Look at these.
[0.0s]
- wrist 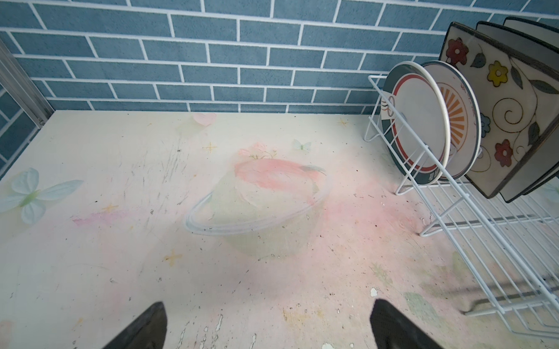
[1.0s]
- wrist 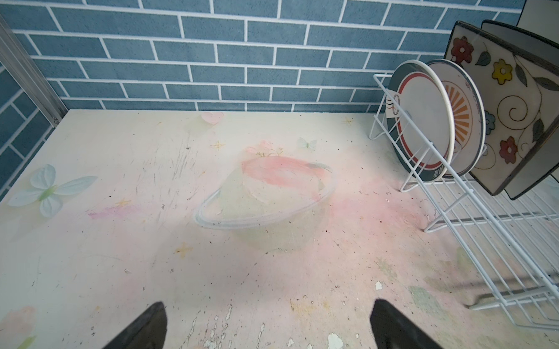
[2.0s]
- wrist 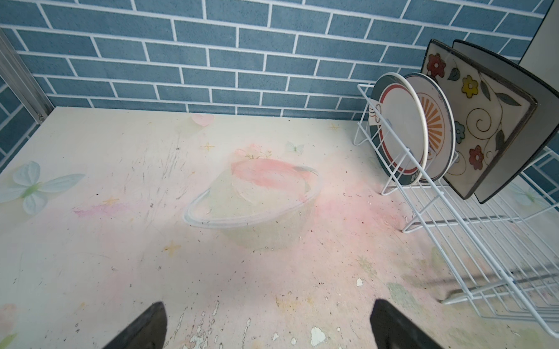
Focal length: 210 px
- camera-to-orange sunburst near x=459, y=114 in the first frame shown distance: 31 centimeters
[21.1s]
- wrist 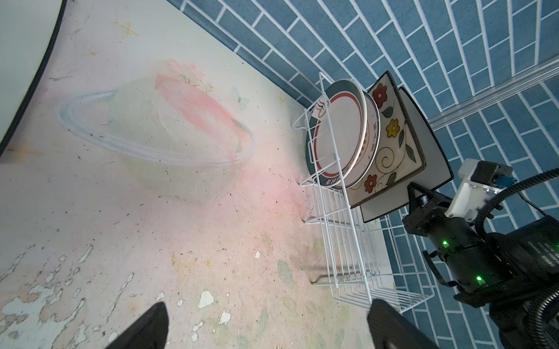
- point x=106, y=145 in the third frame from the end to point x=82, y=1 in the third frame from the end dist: 22 centimeters
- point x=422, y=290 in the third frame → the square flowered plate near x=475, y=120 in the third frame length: 26 centimeters
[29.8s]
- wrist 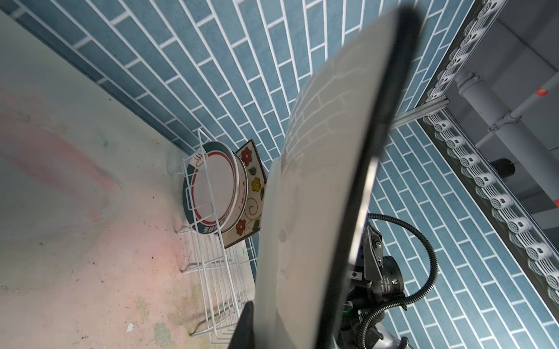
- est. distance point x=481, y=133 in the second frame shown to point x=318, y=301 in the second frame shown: 31 centimeters
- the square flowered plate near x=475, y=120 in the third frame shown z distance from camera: 35 centimeters
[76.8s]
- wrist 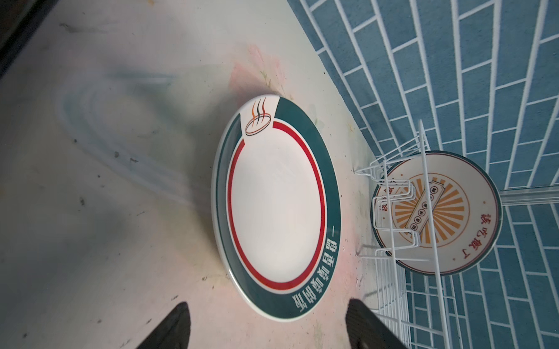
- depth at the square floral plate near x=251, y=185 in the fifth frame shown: 51 centimeters
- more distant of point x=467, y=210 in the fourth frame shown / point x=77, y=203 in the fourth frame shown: point x=467, y=210 in the fourth frame shown
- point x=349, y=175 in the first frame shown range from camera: 42 centimeters
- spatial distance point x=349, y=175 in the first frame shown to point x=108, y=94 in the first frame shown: 54 centimeters
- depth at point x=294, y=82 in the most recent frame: 28 centimeters
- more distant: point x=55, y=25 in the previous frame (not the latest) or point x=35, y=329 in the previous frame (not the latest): point x=55, y=25 in the previous frame (not the latest)
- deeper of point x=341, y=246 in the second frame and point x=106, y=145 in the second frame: point x=106, y=145 in the second frame
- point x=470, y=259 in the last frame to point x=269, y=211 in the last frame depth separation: 11 centimeters
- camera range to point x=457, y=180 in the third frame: 41 centimeters
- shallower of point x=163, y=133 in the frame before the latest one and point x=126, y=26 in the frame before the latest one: point x=126, y=26 in the frame before the latest one
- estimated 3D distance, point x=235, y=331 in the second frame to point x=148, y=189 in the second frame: 25 centimeters
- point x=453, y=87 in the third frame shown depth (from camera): 37 centimeters
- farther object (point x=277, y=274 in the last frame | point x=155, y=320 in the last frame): point x=277, y=274 in the last frame
